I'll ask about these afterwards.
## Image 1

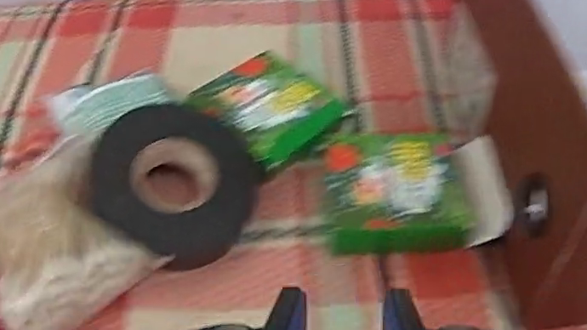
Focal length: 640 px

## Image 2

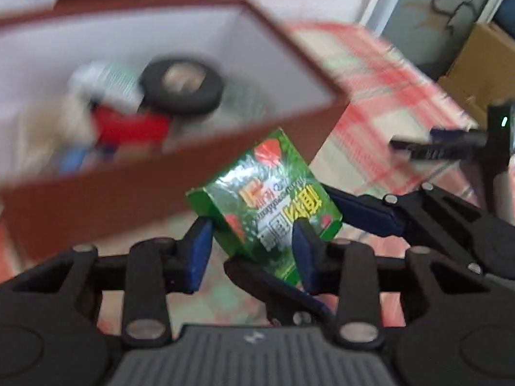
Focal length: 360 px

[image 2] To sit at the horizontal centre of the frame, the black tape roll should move right.
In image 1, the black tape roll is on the left.
